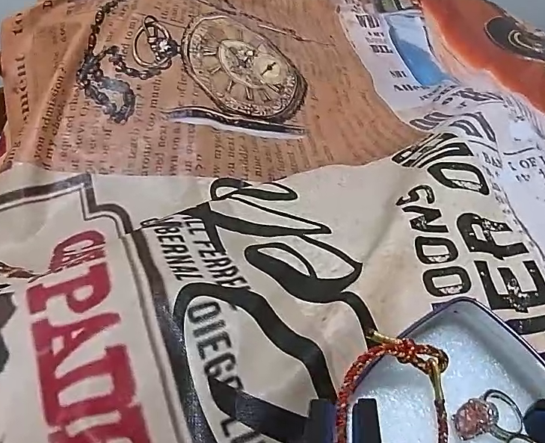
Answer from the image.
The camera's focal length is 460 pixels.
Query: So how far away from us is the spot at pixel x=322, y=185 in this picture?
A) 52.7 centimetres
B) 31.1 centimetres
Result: B) 31.1 centimetres
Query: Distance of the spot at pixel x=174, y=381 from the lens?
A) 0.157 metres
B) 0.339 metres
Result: A) 0.157 metres
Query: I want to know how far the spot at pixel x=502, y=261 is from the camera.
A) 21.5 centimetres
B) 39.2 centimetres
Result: A) 21.5 centimetres
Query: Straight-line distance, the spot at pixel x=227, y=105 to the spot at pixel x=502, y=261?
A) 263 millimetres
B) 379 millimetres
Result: A) 263 millimetres
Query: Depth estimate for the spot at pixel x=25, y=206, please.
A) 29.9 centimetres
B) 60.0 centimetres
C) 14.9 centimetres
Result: A) 29.9 centimetres
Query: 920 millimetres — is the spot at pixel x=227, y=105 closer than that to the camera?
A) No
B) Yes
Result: B) Yes
